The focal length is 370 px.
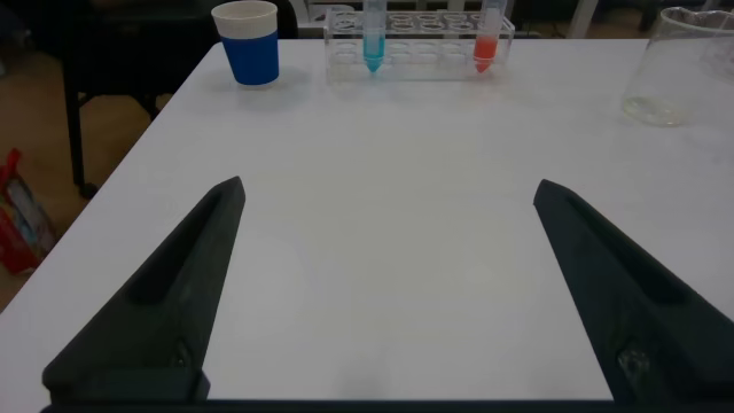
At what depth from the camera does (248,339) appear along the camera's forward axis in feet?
0.78

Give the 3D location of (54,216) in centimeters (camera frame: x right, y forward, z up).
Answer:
(-111.6, 133.6, -4.0)

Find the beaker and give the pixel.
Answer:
(679,69)

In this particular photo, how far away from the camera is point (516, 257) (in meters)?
0.28

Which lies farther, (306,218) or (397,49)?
(397,49)

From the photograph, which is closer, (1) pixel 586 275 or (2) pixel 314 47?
(1) pixel 586 275

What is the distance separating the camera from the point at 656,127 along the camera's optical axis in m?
0.42

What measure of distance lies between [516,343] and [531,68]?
440 millimetres

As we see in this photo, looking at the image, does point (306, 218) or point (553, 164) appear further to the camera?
point (553, 164)

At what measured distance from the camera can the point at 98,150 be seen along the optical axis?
163.4cm

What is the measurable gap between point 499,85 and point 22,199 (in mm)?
1325

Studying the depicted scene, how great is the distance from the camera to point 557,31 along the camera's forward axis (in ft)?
9.03

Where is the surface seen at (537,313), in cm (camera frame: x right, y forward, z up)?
(12.0, 25.0, -7.4)

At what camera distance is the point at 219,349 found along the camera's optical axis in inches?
9.16

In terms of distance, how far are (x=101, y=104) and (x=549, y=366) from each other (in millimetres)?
2344

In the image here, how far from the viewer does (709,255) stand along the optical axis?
0.29 metres

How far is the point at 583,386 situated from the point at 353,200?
8.30 inches

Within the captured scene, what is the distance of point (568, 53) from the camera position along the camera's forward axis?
572 millimetres
